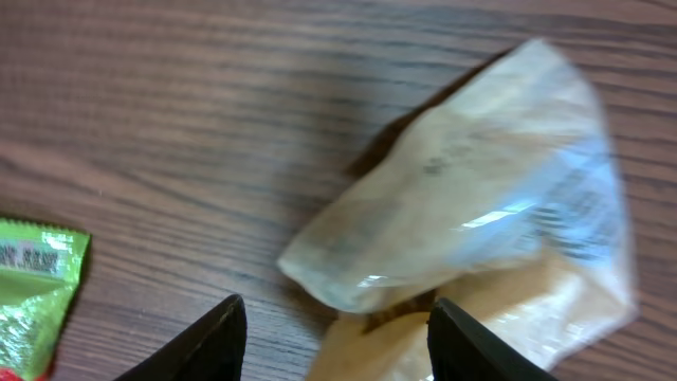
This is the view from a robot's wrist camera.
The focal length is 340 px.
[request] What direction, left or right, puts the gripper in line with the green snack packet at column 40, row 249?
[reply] Left, I think.
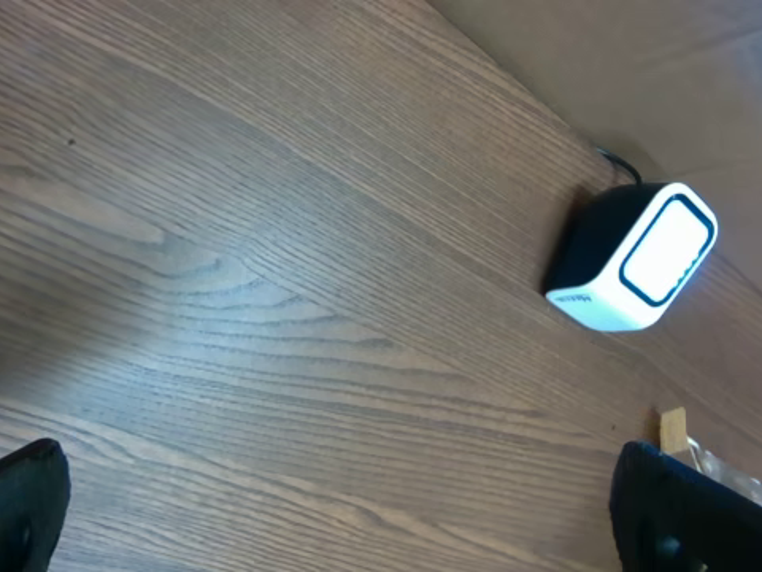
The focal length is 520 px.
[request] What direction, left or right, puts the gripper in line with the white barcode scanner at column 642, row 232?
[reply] Right, I think.
